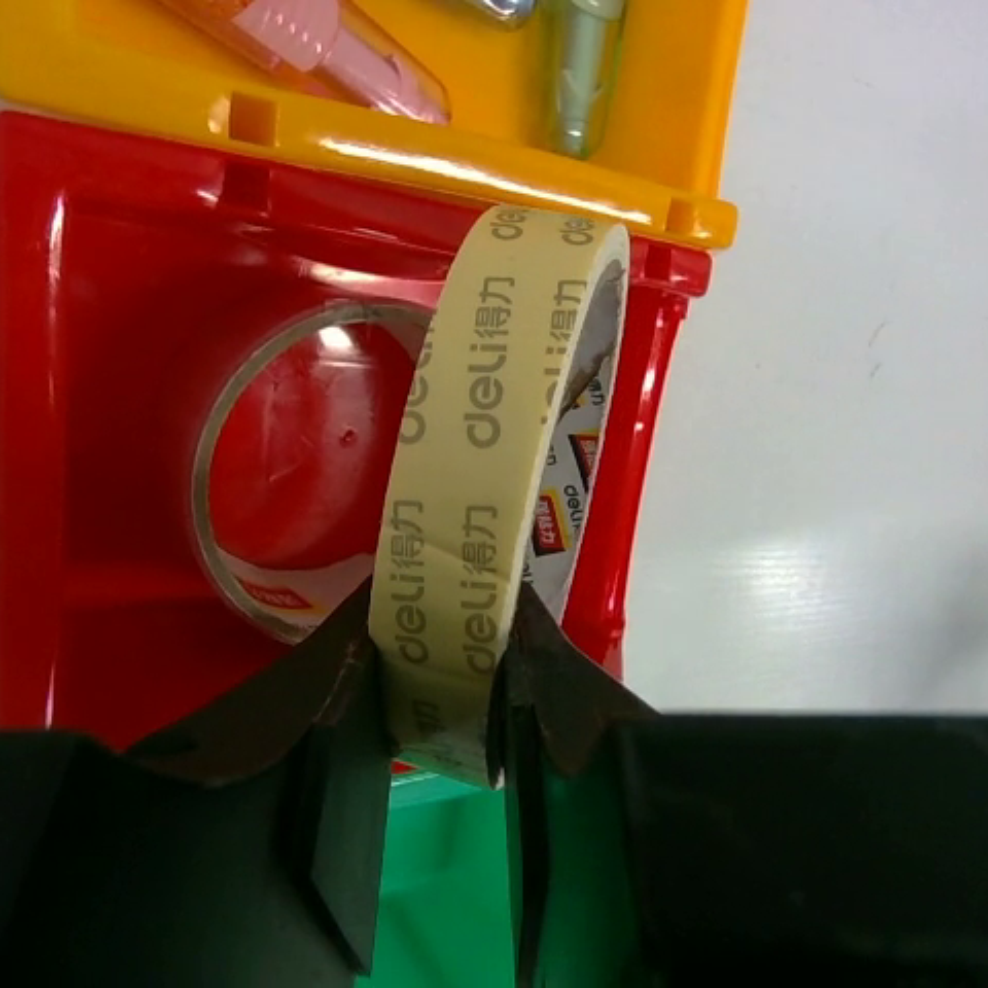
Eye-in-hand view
| gap fingertips the yellow bin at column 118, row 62 | 97 mm |
